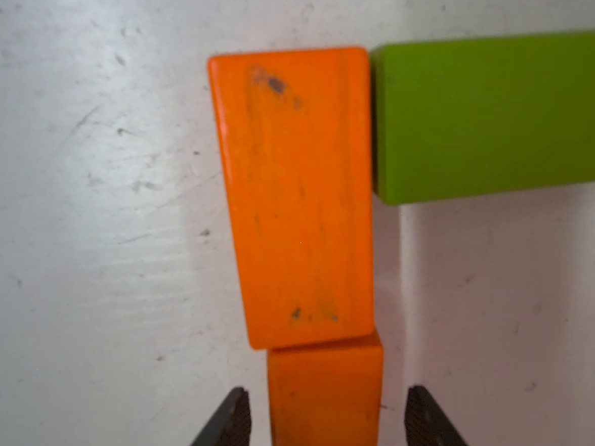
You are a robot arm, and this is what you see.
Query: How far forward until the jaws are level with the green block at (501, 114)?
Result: 8 mm
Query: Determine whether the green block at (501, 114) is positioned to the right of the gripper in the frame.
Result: yes
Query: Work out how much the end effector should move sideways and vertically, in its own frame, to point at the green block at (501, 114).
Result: right 34 mm, then up 73 mm
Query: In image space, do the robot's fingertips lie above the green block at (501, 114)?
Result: no
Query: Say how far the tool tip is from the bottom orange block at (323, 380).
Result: 16 mm
